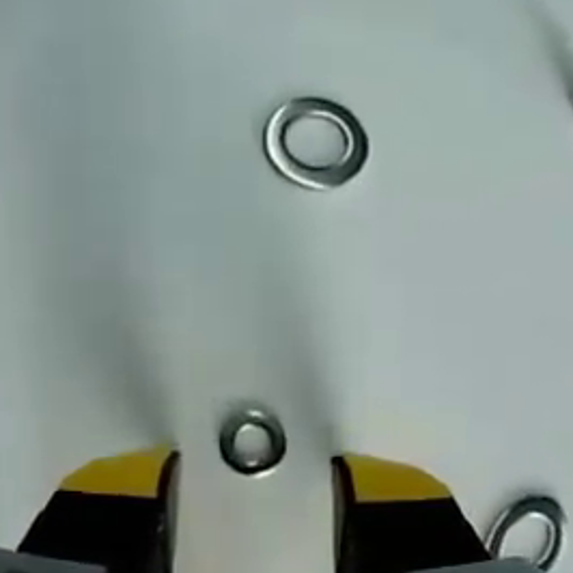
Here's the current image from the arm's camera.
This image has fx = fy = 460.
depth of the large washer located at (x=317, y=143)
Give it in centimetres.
14.8cm
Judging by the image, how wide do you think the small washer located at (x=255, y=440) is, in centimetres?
1.9cm
